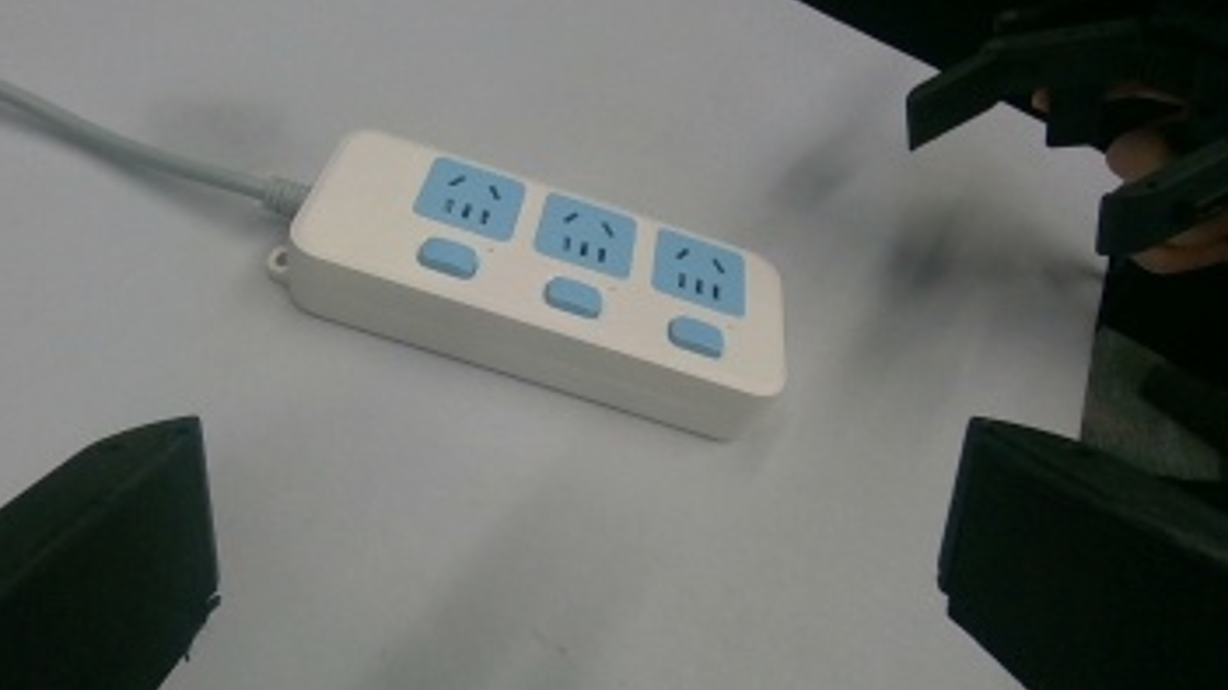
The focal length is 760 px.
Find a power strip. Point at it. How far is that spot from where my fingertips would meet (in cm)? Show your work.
Where the fingertips would meet: pixel (572, 443), depth ≈ 11.4 cm
Power strip: pixel (460, 260), depth ≈ 24.2 cm
Forward = object depth - fingertip depth = 24.2 - 11.4 = 12.8 cm
Right of the fingertips ≈ -2.5 cm
Down from the fingertips ≈ -4.9 cm
Straight-line distance = sqrt(forward^2 + right^2 + down^2) = sqrt(12.8^2 + (-2.5)^2 + (-4.9)^2) = 13.9 cm
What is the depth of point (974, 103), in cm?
30.0
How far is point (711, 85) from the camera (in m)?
0.405
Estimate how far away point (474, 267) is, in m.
0.243
